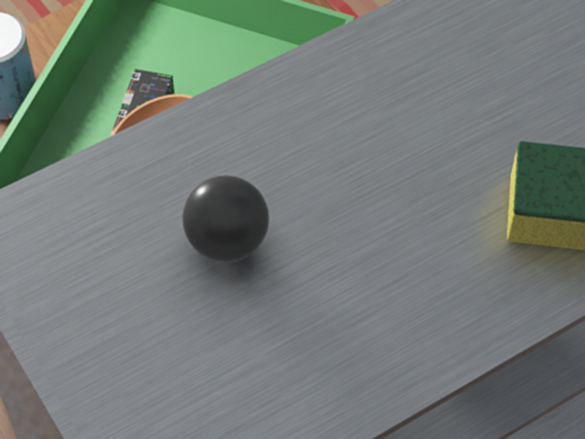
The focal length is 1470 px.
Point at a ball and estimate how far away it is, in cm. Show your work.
Location: (226, 219)
Endpoints: (188, 199), (264, 237)
Apparent size = √((264 − 188)² + (237 − 199)²) = 85 px
True size ≈ 5.5 cm
Distance = focal length × true size ÷ apparent size = 1470 × 5.5 ÷ 85 = 95.1 cm
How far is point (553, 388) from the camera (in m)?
1.073
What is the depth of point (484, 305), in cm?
95.9
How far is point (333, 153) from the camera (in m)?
1.025
